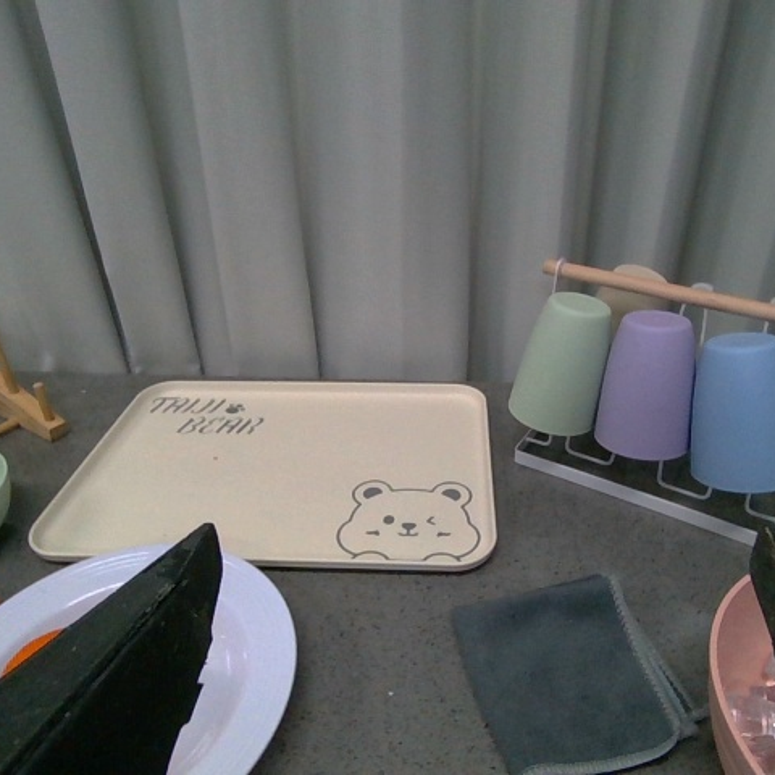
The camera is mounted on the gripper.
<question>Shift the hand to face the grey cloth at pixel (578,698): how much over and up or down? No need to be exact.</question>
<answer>right: 9 centimetres, down: 28 centimetres</answer>
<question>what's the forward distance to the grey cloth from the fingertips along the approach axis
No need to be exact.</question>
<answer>17 centimetres</answer>
